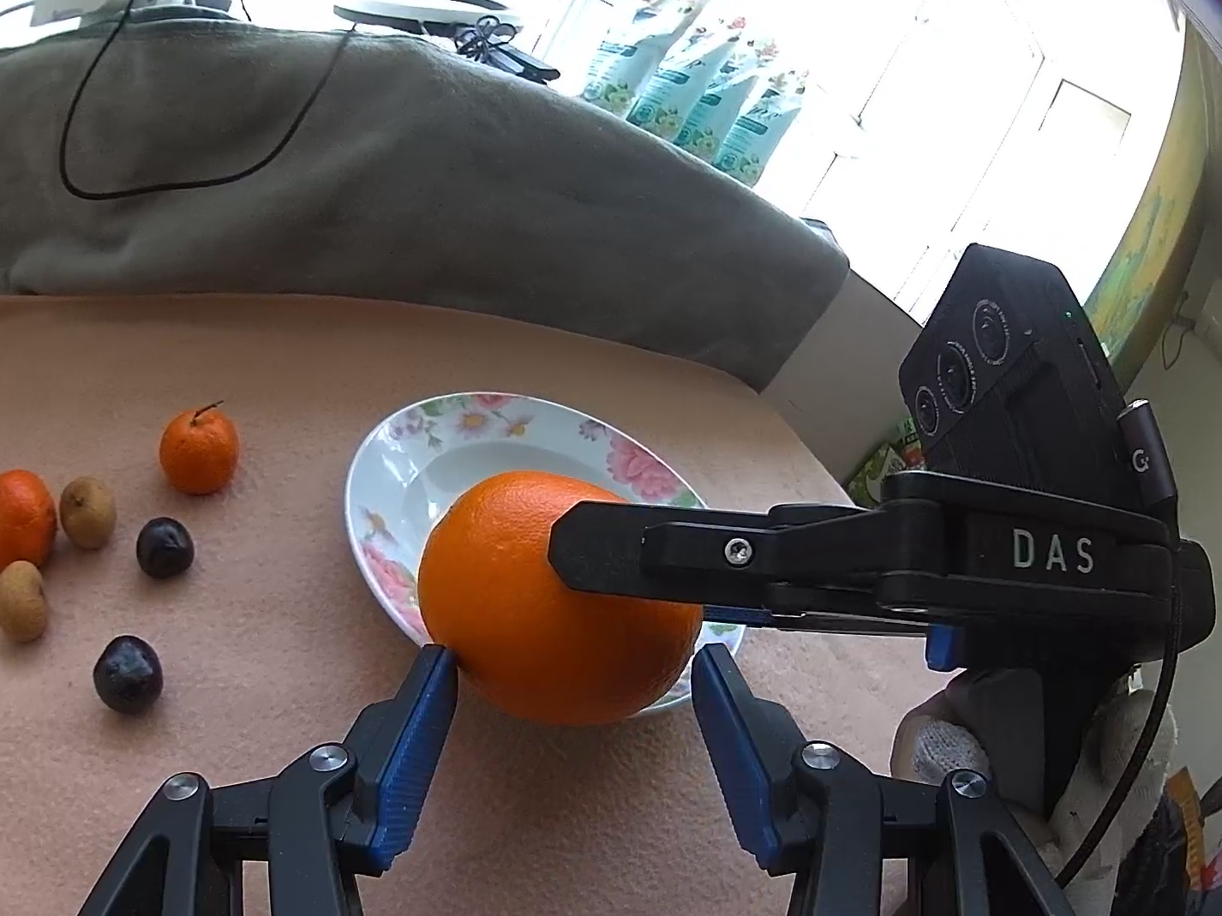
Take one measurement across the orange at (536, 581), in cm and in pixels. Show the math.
True span ≈ 6.6 cm
Endpoints: (471, 488), (630, 716)
Span in pixels = sqrt((630 - 471)^2 + (716 - 488)^2) = 278 px
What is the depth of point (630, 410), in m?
0.376
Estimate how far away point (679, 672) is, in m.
0.123
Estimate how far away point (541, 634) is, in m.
0.106
